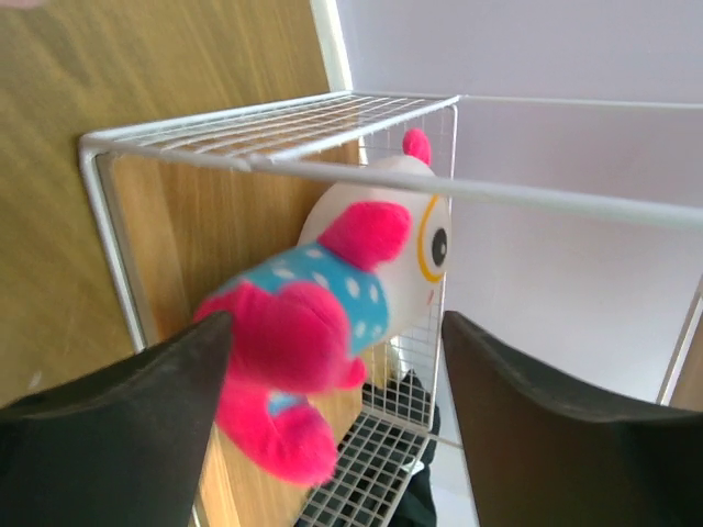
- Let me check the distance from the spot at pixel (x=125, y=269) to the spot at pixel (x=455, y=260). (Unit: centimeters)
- About 29.8 centimeters
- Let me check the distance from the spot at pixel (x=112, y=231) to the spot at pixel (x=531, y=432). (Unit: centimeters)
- About 16.2 centimeters
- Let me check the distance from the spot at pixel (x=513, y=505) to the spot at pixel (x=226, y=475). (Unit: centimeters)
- About 21.5 centimeters
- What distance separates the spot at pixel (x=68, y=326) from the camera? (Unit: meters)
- About 0.164 meters
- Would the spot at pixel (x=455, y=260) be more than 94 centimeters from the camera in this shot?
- No
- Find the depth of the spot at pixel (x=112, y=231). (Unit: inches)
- About 6.6 inches
